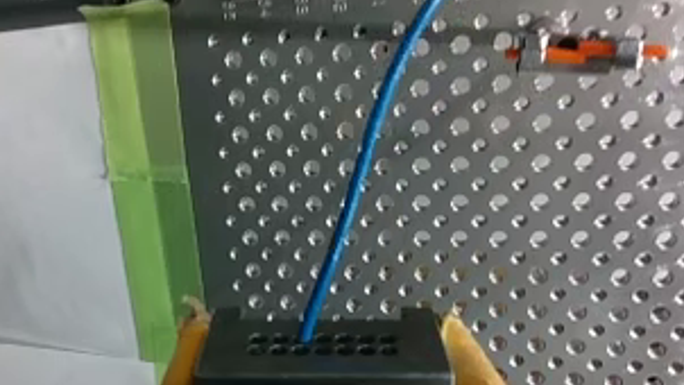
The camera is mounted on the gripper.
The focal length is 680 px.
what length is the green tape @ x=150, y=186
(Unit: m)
0.192 m.
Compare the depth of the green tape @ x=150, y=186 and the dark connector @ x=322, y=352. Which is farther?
The green tape.
